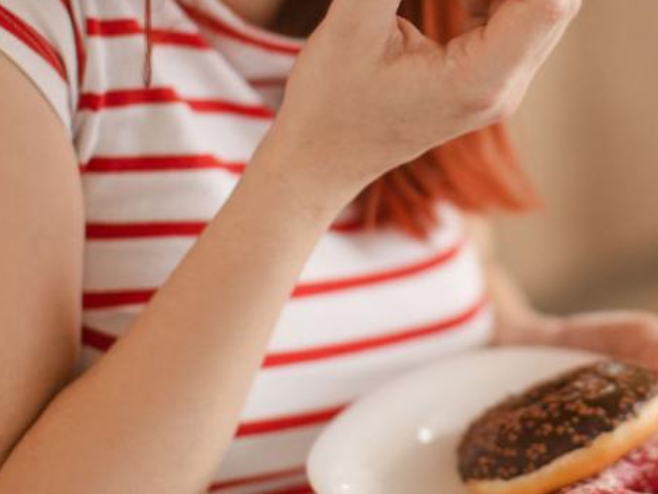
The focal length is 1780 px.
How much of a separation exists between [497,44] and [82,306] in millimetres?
292

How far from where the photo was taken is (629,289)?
3.01 metres

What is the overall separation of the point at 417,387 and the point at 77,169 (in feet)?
0.91

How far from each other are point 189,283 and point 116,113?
146mm

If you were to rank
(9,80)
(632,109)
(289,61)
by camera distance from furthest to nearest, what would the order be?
(632,109), (289,61), (9,80)

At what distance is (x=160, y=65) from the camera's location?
1.02 metres

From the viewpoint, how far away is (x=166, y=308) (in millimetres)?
913

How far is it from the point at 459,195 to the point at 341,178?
0.28 metres

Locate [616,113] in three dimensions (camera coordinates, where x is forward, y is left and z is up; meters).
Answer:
(2.83, -0.46, 0.21)

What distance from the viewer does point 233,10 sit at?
1097 millimetres

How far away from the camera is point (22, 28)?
0.95m

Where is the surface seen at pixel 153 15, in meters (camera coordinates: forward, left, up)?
(1.03, 0.10, 0.13)

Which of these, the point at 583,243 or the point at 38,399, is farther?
the point at 583,243

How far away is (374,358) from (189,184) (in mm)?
173

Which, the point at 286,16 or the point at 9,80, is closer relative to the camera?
the point at 9,80

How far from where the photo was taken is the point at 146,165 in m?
1.02

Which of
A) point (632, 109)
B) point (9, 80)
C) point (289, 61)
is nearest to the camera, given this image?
point (9, 80)

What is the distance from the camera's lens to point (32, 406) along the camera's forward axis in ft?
3.04

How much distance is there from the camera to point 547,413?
1.09 metres

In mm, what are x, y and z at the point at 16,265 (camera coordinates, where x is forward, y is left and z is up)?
(922, 156, -8)

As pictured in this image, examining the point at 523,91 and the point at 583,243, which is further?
the point at 583,243

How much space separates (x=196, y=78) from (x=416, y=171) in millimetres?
177

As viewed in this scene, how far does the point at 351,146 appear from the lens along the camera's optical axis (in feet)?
2.96
